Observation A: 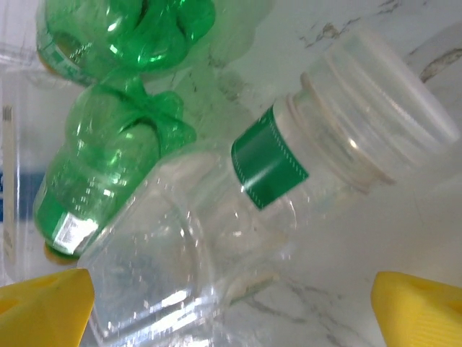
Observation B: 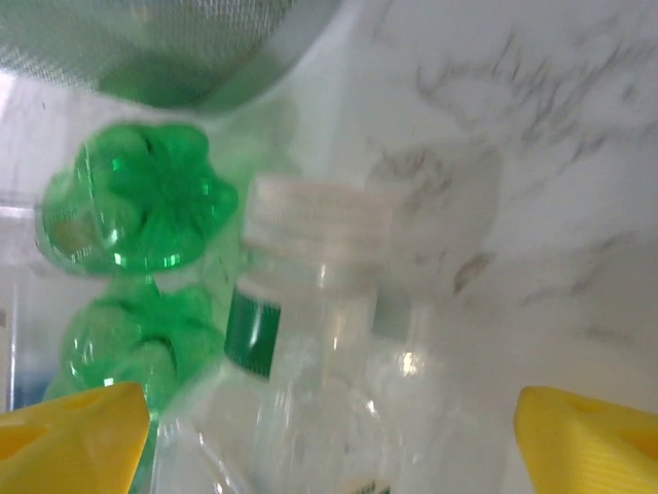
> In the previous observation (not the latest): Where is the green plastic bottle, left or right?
left
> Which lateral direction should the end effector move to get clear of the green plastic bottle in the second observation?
right
